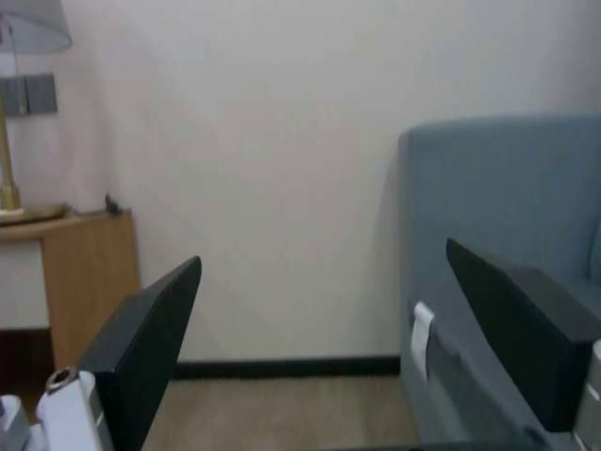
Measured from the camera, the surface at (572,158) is 70 centimetres away.
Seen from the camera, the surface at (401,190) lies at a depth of 85 centimetres.
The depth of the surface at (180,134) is 94 centimetres.
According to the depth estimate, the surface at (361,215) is 93 centimetres from the camera.
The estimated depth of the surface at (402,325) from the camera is 89 centimetres.
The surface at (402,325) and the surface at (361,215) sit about 27 centimetres from each other.
